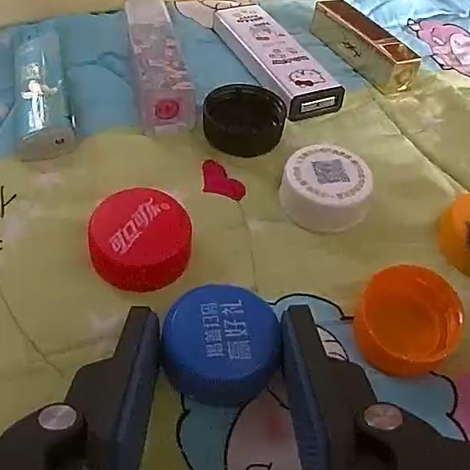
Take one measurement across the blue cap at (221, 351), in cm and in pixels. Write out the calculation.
Actual size ≈ 2.9 cm
Opposite edges: (221, 285), (221, 405)
Apparent size = 405 − 285 = 120 px
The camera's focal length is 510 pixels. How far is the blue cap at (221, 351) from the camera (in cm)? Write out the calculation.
Distance from the camera = focal length × actual size ÷ apparent size = 510 × 2.9 ÷ 120 = 12.3 cm
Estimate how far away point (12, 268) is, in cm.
13.7
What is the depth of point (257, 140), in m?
0.174
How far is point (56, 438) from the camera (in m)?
0.072
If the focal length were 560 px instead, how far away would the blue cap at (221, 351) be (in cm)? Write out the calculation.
Distance from the camera = focal length × actual size ÷ apparent size = 560 × 2.9 ÷ 120 = 13.5 cm
